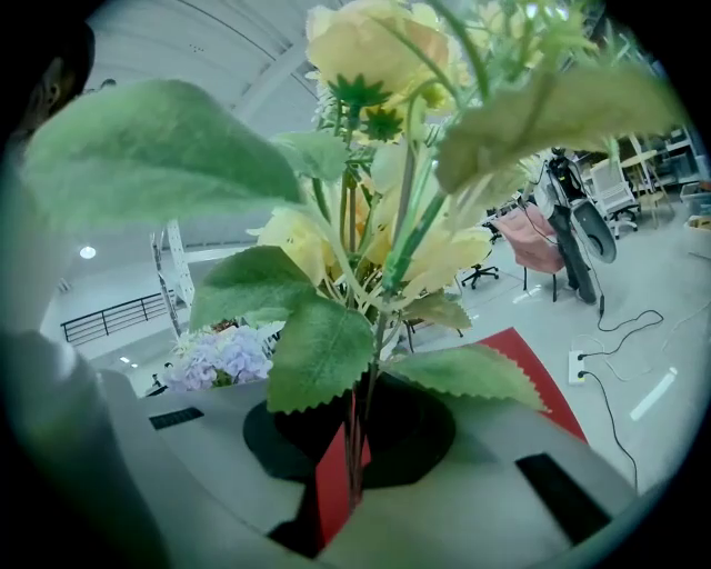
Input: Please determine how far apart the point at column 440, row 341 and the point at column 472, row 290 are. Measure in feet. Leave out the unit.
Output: 4.0
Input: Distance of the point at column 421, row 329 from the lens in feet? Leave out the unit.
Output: 7.2
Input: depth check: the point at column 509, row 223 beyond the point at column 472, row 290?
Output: no
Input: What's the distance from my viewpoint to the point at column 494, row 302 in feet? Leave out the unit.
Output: 5.6
